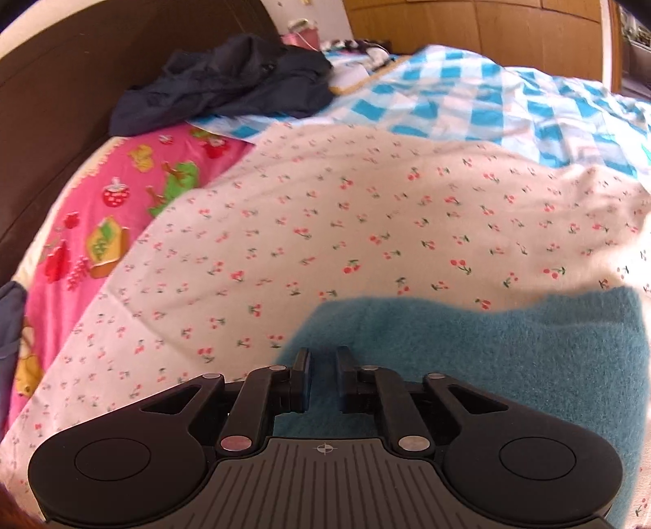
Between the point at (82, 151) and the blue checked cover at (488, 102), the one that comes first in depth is the blue checked cover at (488, 102).
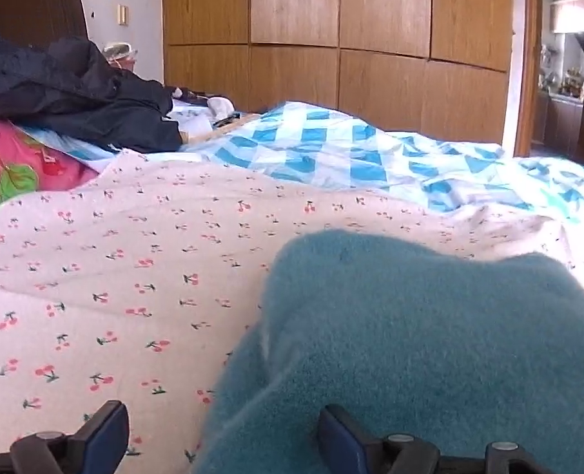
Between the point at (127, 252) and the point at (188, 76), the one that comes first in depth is the point at (127, 252).
